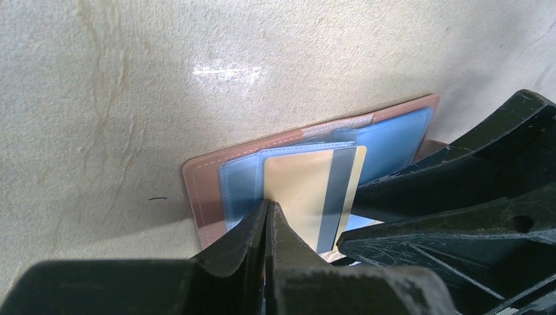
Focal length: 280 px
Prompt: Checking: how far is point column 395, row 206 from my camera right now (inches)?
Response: That's 6.8 in.

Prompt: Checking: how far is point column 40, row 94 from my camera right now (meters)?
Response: The depth is 0.079 m.

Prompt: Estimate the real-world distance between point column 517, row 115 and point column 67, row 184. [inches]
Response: Approximately 8.1 in.

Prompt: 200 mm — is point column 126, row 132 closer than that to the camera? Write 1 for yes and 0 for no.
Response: 1

